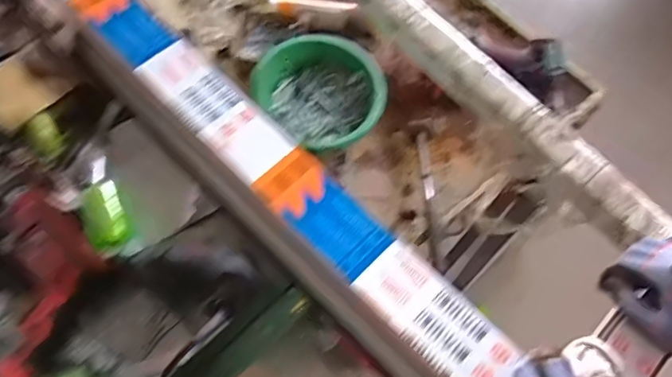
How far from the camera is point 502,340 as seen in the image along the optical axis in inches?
19.39

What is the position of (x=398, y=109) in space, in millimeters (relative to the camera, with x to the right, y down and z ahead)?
(123, -156, 1014)

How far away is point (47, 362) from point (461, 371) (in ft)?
1.753

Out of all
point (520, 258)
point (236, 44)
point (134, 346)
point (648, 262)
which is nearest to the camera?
point (648, 262)

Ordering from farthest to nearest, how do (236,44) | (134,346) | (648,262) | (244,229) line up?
(236,44) → (134,346) → (244,229) → (648,262)

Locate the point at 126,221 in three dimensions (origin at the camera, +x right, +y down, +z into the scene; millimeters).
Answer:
(-304, 48, 750)

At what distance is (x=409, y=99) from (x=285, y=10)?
0.988 feet

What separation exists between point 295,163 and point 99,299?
1.218 feet

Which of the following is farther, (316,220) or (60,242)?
(60,242)

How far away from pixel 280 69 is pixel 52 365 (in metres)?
0.568

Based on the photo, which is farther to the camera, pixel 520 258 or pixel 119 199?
pixel 520 258

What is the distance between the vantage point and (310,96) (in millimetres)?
944

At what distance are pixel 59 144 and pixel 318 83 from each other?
43.9 centimetres

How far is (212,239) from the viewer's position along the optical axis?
786 millimetres

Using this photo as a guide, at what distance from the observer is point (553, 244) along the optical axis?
1144 mm

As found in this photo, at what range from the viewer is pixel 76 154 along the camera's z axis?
0.802 m

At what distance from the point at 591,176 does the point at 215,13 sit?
0.782 meters

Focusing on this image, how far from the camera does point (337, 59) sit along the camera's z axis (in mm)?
925

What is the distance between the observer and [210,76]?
24.46 inches

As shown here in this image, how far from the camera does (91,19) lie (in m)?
0.655

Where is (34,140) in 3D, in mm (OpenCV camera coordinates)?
(-485, -78, 832)

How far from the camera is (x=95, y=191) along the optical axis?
76.0 centimetres

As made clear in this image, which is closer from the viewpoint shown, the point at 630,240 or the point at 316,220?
the point at 316,220
